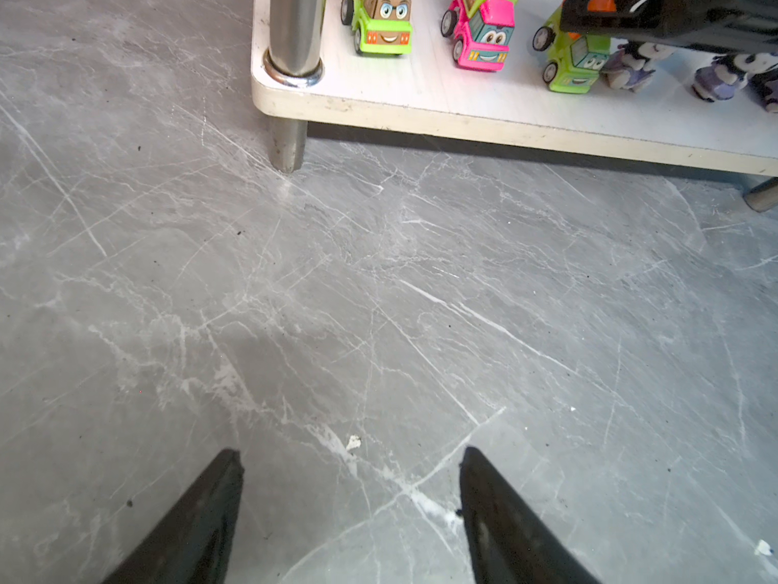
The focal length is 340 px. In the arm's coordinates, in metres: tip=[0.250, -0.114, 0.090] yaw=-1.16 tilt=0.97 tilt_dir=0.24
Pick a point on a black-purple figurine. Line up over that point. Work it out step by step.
Black-purple figurine: pixel (630, 67)
Spot straight below the gripper: (312, 464)
Gap right in the picture ~ 0.189 m
Gap up in the picture ~ 0.219 m
Picture right, in the arm's axes = (cos(yaw), sin(yaw)) = (cos(-1.16), sin(-1.16)) = (0.399, -0.917)
Picture up, in the arm's axes = (-sin(yaw), cos(yaw)) = (0.917, 0.399)
Move = gap right * picture right + gap up * picture up = 0.189 * (0.399, -0.917) + 0.219 * (0.917, 0.399) = (0.276, -0.086) m
Goal = tip + move = (0.250, -0.114) + (0.276, -0.086) = (0.526, -0.200) m
Length of the move = sqrt(0.276**2 + (-0.086)**2) = 0.289 m
Already lined up (within 0.02 m)? 0.289 >= 0.02, so no
